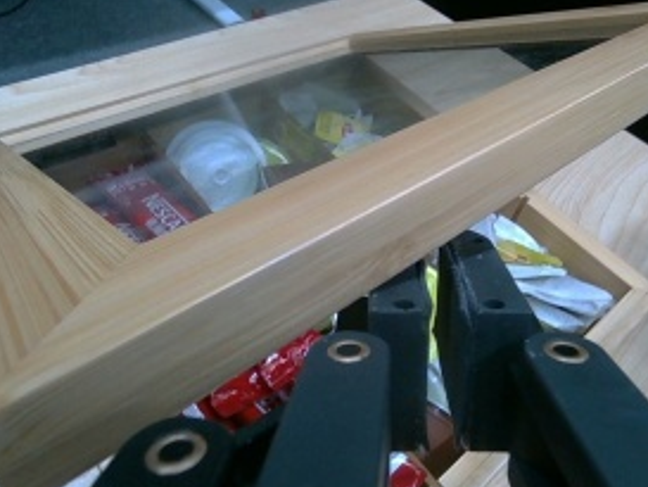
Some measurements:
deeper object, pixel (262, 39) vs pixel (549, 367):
pixel (262, 39)
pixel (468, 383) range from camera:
7.7 centimetres
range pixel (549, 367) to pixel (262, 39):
45.2 centimetres
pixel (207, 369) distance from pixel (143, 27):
184.6 centimetres
